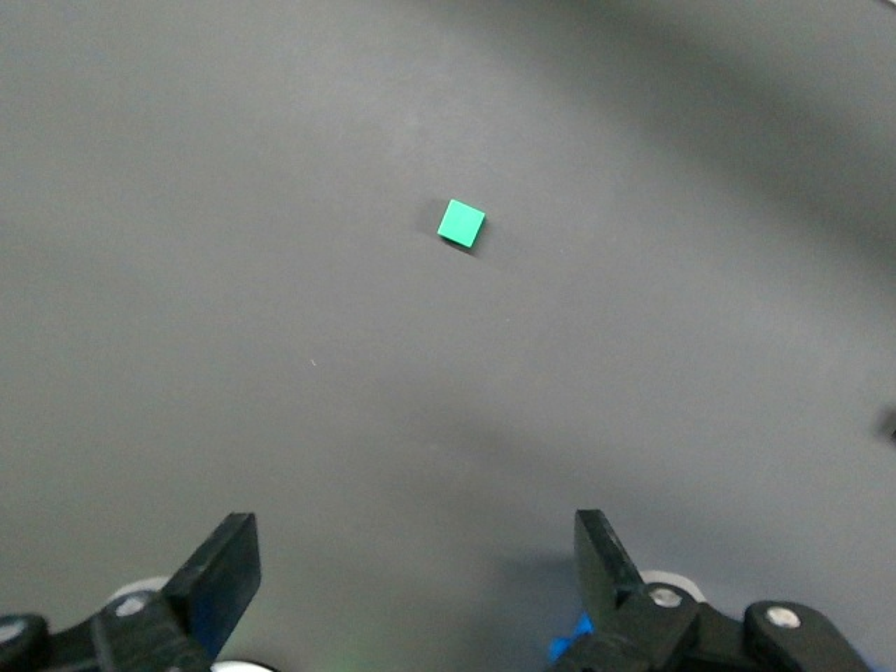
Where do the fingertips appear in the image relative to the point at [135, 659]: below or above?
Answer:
In the image, the fingertips are above the point at [135, 659].
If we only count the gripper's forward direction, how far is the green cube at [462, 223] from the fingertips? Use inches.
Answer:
Around 15.0 in forward.
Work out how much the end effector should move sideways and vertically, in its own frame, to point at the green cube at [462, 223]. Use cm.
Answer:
Move 2.0 cm right and 14.5 cm up.
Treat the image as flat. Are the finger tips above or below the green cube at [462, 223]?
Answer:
The finger tips appear below the green cube at [462, 223] in the image.
